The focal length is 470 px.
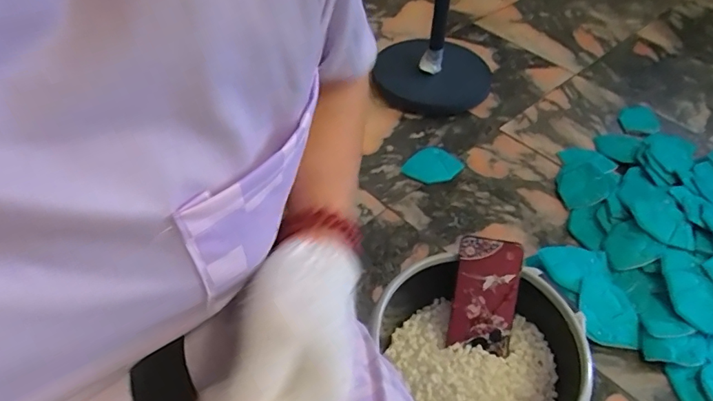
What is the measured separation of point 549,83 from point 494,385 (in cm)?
107.2

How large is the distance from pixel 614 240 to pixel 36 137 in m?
0.978

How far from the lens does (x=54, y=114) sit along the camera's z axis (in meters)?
0.172

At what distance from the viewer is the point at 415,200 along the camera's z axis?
102.4 cm

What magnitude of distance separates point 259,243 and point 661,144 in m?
1.173

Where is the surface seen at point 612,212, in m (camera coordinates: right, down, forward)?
(0.536, 0.025, 0.943)

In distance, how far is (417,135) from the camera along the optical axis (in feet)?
3.829

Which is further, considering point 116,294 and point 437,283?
point 437,283

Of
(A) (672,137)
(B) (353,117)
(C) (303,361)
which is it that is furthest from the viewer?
(A) (672,137)

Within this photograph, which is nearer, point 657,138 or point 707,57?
point 657,138

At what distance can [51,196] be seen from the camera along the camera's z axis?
0.175 meters

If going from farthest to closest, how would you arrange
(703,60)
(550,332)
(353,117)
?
(703,60) → (550,332) → (353,117)

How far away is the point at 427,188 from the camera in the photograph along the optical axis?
1040 mm

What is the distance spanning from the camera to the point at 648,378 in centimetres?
74.0

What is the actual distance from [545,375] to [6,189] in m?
0.564

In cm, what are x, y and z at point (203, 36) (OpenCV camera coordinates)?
(-5.6, -6.1, 18.4)

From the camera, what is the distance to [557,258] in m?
0.878

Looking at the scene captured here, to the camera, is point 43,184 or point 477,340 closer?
point 43,184

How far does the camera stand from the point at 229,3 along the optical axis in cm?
18.4

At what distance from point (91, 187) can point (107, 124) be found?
0.024m

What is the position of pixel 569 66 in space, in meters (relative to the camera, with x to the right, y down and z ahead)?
(0.647, -0.406, 1.383)

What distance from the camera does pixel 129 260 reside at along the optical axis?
20.1cm

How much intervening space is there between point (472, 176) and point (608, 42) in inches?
32.43
